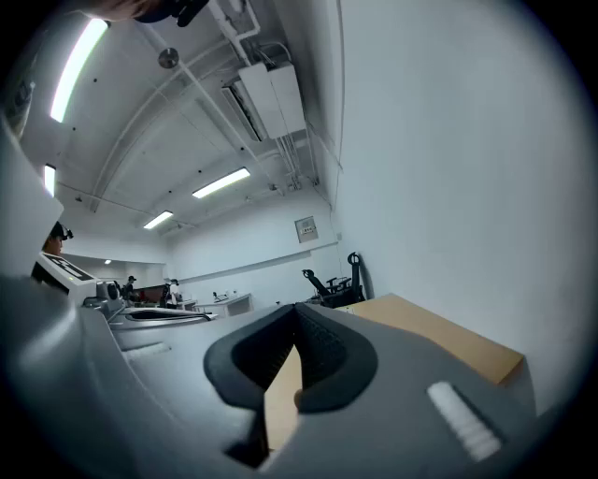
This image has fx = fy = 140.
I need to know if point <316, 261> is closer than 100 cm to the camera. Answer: no
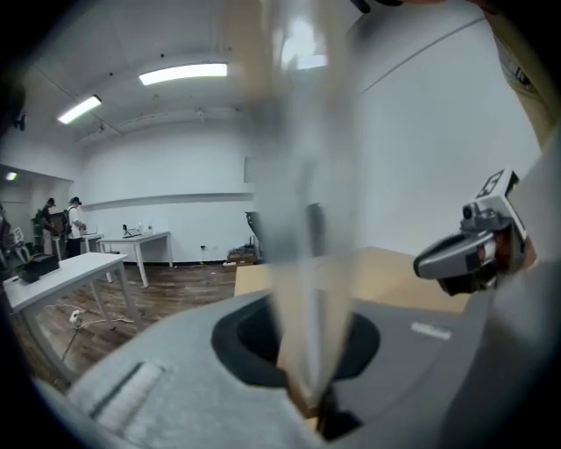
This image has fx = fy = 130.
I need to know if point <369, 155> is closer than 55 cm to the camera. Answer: no
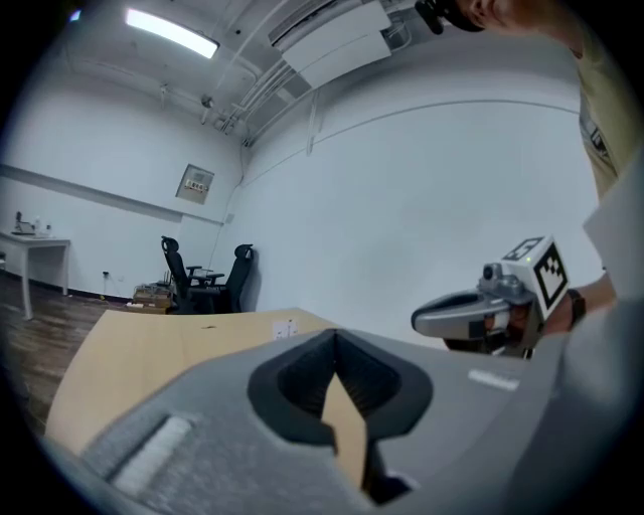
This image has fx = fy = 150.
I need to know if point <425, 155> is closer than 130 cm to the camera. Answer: yes
